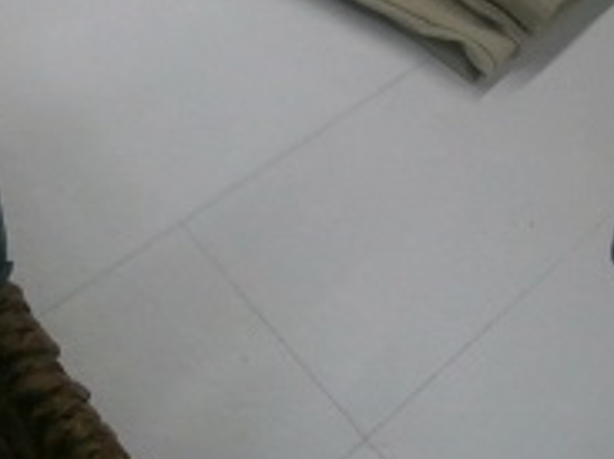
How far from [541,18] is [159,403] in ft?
0.643

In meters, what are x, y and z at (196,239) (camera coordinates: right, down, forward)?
(-0.037, 0.003, 0.243)

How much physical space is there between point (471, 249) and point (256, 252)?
0.244 feet

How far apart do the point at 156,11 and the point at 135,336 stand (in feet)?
0.453

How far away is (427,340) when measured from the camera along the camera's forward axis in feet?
0.782

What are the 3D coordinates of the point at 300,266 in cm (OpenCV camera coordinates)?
(-0.3, 1.2, 24.4)

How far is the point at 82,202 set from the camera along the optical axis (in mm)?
243

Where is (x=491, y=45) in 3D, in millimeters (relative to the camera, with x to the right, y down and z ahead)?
(70, -71, 283)

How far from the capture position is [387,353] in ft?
0.767

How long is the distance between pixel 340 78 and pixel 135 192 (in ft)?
0.306

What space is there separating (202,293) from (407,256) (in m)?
0.071

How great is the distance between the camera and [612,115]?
0.295m

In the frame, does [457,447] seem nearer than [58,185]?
Yes

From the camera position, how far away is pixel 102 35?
0.917ft

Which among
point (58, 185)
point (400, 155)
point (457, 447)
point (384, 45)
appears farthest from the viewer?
point (384, 45)

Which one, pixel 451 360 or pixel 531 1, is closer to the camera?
pixel 451 360

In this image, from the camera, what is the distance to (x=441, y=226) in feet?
0.850

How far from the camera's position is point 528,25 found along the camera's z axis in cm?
28.3

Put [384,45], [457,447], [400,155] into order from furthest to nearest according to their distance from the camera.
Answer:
[384,45] → [400,155] → [457,447]

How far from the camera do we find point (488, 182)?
10.66 inches

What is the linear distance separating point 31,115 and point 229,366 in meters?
0.118

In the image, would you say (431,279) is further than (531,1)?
No

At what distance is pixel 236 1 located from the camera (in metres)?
0.297
